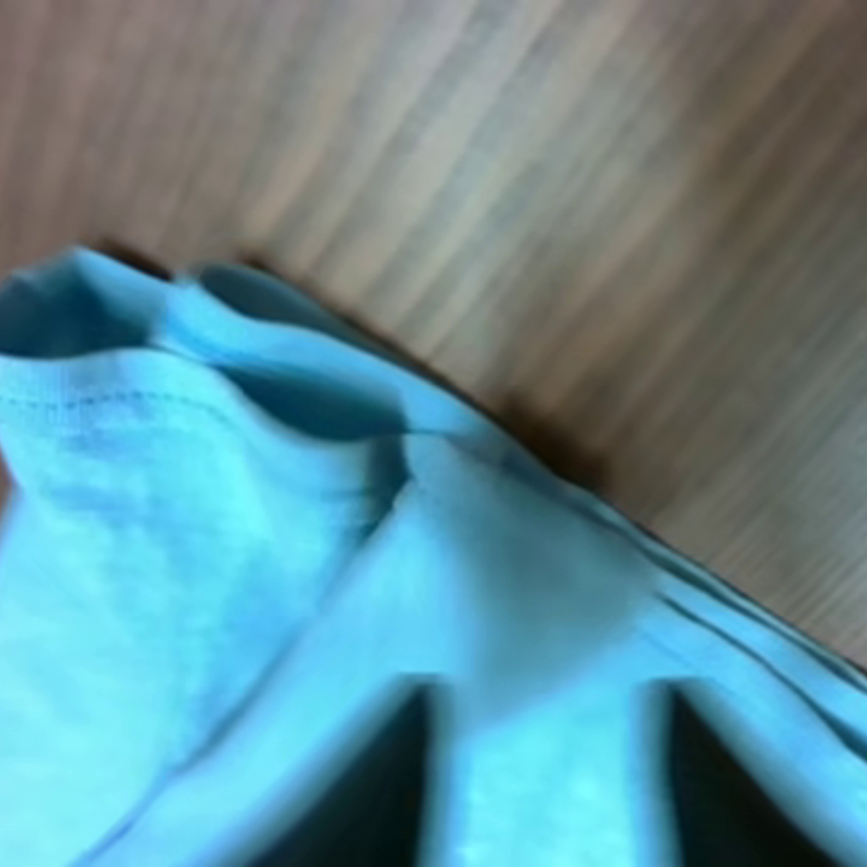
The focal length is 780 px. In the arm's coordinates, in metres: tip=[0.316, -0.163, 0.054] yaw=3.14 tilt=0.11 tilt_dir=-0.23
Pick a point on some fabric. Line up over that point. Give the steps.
Fabric: at (292, 550)
Spot straight below the gripper: (577, 502)
Offset right in the image ≈ -0.052 m
Offset up in the image ≈ -0.008 m
Image right, in the arm's axes = (cos(yaw), sin(yaw)) = (cos(3.14), sin(3.14)) = (-1.000, 0.002)
Image up, in the arm's axes = (-sin(yaw), cos(yaw)) = (-0.002, -1.000)
Move = offset right * image right + offset up * image up = -0.052 * (-1.000, 0.002) + (-0.008) * (-0.002, -1.000) = (0.052, 0.008) m
Target = tip + move = (0.316, -0.163) + (0.052, 0.008) = (0.368, -0.155) m
Distance to move = sqrt(0.052^2 + 0.008^2) = 0.053 m
Lined up before moving (within 0.02 m)? 0.053 >= 0.02, so no
